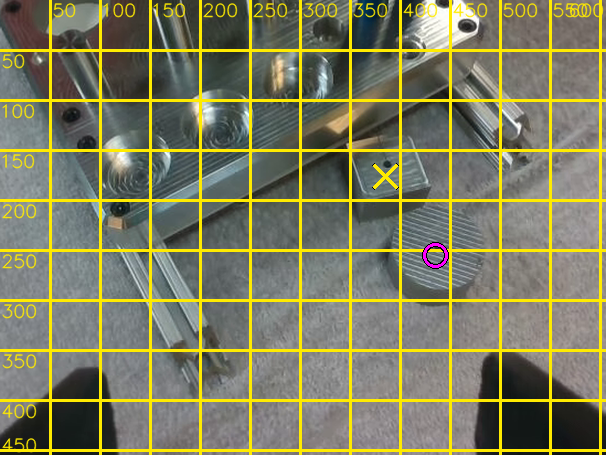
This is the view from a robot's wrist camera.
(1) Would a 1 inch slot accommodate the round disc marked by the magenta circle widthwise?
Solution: no
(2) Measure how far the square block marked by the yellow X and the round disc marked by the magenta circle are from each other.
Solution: roughly 2 inches
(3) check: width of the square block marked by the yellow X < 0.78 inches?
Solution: no
